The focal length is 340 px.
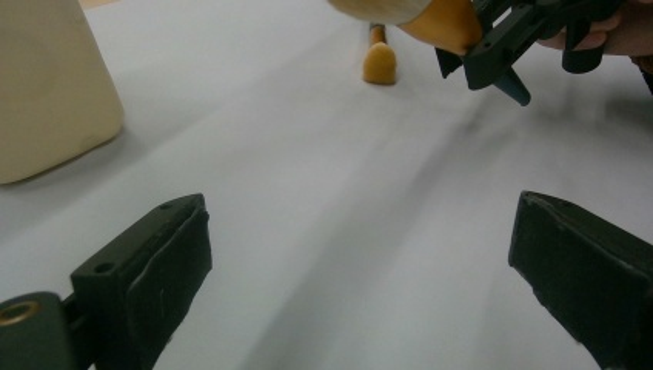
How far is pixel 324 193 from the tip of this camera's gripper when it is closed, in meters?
0.09

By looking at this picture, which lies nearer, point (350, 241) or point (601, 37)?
point (350, 241)

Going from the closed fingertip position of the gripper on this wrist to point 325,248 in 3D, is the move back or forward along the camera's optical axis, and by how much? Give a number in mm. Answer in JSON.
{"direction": "forward", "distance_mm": 61}

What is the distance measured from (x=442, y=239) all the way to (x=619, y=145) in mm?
193

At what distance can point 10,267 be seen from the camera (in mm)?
152

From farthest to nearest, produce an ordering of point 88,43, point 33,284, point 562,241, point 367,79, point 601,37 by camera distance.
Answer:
1. point 367,79
2. point 601,37
3. point 88,43
4. point 33,284
5. point 562,241

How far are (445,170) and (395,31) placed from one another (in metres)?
0.21

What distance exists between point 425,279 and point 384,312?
2.9cm

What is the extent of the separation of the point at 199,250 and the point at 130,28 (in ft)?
1.04

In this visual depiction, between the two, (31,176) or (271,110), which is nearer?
(31,176)

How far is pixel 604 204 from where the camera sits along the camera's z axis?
0.22m

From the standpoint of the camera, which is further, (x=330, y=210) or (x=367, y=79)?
(x=367, y=79)

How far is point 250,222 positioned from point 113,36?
0.805ft

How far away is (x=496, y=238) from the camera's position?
190 millimetres

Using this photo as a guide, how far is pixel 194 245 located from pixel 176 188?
123 mm

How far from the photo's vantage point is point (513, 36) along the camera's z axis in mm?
163

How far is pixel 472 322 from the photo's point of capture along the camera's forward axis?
6.14 inches

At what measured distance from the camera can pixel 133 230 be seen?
0.07 meters

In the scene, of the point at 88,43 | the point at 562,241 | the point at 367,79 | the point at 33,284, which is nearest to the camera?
the point at 562,241

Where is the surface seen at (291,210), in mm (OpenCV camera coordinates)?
(-20, 14, 189)

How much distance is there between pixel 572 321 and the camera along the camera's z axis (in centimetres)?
6.6

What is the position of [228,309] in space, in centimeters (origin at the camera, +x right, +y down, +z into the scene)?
(-4.4, 5.6, 14.9)

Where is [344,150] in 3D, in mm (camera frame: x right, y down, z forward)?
(12, -23, 227)

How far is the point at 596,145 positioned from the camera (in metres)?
0.26

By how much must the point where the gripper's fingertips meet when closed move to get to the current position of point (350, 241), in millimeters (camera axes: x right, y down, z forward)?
(3, 23, 66)

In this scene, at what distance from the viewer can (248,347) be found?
0.14 meters

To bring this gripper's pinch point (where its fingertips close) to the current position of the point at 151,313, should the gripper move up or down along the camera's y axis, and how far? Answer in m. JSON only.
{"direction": "down", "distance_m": 0.018}
